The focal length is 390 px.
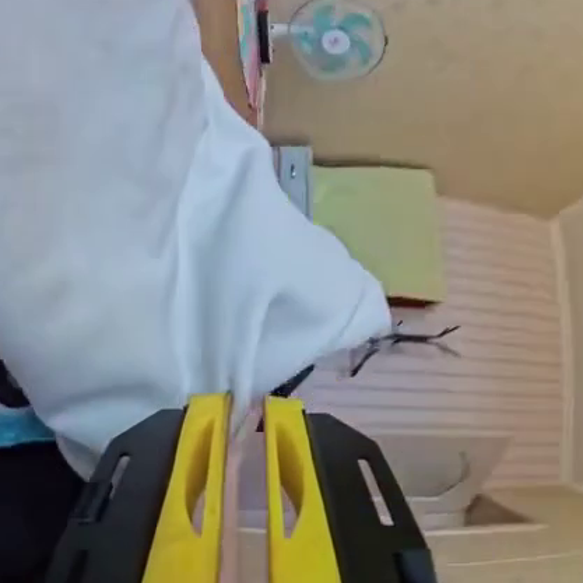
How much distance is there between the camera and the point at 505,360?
3076mm

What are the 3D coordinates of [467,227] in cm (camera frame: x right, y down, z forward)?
(152.9, -62.1, 335.4)

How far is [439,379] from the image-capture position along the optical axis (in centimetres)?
296.5

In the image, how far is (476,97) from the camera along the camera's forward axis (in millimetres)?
2243

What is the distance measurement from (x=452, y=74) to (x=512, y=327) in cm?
208.7

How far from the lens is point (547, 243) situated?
341.6 centimetres

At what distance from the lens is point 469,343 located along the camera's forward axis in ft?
10.080

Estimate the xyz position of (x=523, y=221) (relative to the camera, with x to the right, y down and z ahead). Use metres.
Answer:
(2.156, -0.762, 3.440)

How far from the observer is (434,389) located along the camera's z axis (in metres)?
2.940

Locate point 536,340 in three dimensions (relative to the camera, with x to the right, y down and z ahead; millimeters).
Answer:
(2167, 305, 3153)

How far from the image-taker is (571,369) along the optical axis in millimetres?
3123

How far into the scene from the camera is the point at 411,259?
285.6 centimetres

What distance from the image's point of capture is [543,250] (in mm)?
3391

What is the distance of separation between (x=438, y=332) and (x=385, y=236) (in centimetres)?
86.1
